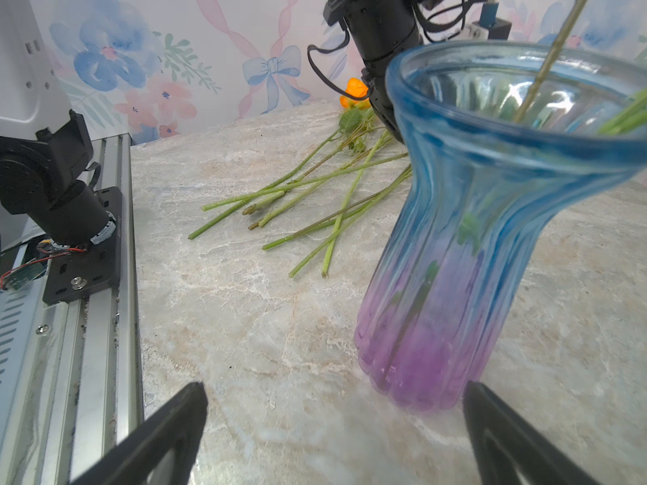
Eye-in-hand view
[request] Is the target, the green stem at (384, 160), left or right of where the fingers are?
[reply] right
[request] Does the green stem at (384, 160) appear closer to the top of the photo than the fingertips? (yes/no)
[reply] yes
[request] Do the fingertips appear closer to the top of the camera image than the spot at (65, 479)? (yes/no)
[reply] yes
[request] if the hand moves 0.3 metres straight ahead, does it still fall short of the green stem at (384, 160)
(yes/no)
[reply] yes
